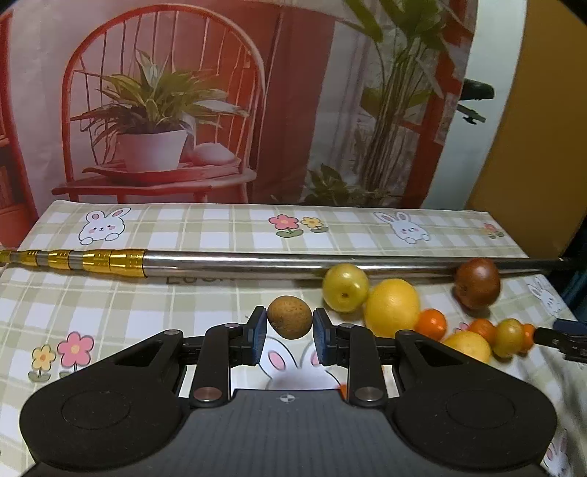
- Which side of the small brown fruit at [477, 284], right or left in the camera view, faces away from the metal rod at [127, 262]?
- Right
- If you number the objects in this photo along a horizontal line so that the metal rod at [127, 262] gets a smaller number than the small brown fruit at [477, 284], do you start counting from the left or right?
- Left
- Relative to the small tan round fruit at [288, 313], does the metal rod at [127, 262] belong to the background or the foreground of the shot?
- The background
